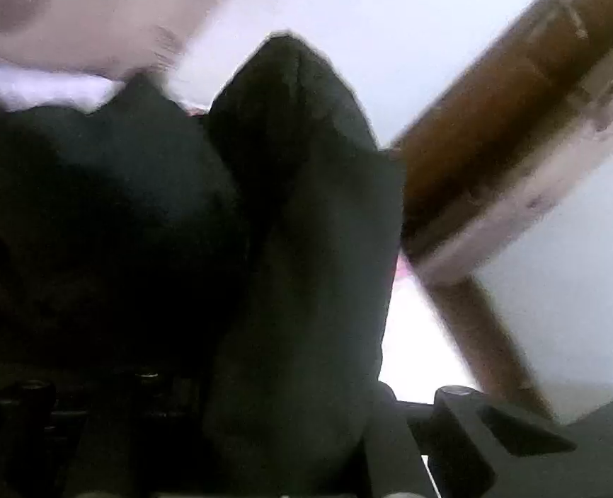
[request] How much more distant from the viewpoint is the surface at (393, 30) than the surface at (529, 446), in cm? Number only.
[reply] 68.3
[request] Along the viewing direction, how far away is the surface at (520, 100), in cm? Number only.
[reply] 122.6
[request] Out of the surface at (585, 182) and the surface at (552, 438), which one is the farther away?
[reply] surface at (585, 182)
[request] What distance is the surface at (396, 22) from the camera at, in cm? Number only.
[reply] 75.1
